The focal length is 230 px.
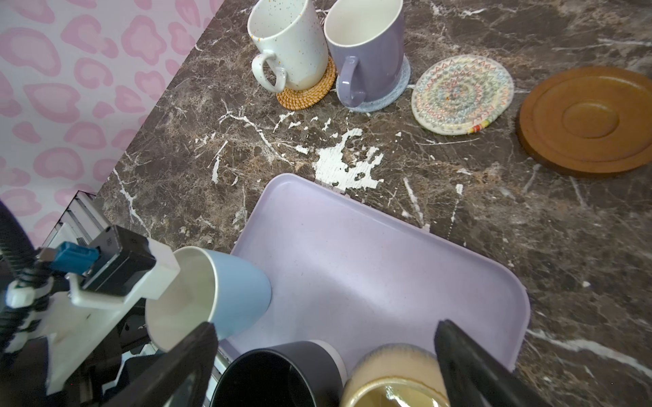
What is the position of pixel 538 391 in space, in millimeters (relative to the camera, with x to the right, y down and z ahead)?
(173, 142, 184)

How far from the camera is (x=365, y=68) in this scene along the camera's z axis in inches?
10.13

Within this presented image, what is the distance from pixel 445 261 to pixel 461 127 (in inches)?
5.64

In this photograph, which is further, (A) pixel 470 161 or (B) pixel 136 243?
(A) pixel 470 161

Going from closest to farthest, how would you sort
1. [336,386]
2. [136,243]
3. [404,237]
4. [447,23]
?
[136,243]
[336,386]
[404,237]
[447,23]

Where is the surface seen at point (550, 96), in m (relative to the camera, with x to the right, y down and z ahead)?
(0.233, -0.103, 0.235)

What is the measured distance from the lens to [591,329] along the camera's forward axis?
0.184 m

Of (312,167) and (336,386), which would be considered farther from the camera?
(312,167)

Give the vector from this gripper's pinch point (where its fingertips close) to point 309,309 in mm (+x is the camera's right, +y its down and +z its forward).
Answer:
(-15, 64, 169)

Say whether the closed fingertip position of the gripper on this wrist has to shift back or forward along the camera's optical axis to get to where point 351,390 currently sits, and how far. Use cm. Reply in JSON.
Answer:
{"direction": "forward", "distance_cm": 5.8}

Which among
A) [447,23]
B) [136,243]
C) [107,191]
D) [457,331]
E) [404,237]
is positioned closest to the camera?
[457,331]

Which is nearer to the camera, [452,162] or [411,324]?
[411,324]

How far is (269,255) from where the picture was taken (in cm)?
30.3

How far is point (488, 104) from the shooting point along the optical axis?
258 mm

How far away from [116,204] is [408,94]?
569 mm

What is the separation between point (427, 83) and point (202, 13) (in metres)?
0.624

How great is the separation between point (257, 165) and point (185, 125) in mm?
219

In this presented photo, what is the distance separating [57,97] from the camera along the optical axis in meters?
0.449

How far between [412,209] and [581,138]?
0.534ft

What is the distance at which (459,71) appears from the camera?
282mm

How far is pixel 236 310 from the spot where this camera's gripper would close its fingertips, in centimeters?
15.7

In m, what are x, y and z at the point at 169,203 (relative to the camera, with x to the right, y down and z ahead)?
(-0.273, 0.000, 0.406)

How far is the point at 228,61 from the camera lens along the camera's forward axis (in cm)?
47.5

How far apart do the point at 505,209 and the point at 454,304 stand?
0.102 metres

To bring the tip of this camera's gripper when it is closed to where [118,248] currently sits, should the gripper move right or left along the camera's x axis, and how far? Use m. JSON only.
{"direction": "left", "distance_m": 0.125}

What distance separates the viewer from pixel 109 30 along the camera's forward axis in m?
0.473

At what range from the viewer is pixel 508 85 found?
25.7cm
